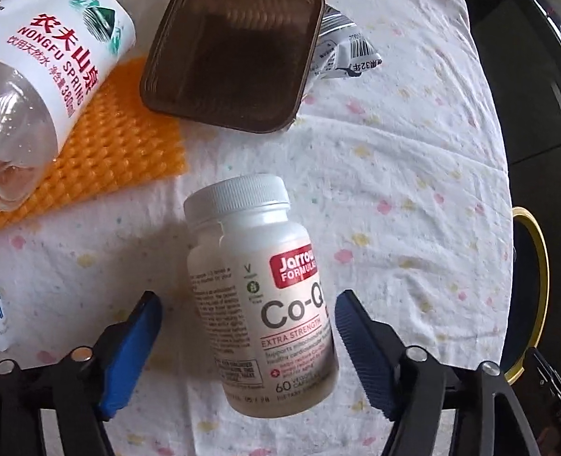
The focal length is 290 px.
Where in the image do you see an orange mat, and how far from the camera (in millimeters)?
[117,141], 101 millimeters

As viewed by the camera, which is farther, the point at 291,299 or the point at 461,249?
the point at 461,249

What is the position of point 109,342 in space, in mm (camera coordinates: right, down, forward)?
(-51, 36, 72)

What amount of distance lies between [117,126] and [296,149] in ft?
0.284

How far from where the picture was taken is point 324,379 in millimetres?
89

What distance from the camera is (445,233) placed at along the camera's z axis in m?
0.165

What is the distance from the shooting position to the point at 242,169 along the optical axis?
13.3 cm

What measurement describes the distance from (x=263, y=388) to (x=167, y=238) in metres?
0.076

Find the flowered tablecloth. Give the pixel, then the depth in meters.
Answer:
(410, 179), 0.162 meters

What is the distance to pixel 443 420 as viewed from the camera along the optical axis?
0.155 m

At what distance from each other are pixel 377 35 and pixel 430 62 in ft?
0.182

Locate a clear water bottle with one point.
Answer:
(14,90)

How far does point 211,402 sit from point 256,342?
0.064m

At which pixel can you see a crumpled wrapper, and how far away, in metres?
(345, 53), 0.123 metres

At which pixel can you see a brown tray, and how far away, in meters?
(233,58), 0.097 meters

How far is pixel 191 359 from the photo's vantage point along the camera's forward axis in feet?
0.383

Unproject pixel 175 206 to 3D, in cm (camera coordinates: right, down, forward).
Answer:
(-4.7, -1.0, 12.3)

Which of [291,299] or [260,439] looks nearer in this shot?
[291,299]

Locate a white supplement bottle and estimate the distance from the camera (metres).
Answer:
(266, 305), 0.083 metres

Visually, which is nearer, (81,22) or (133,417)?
(81,22)

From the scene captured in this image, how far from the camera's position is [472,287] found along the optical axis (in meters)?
0.170

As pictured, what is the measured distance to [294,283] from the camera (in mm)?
87

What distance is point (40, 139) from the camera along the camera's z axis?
5.9 cm
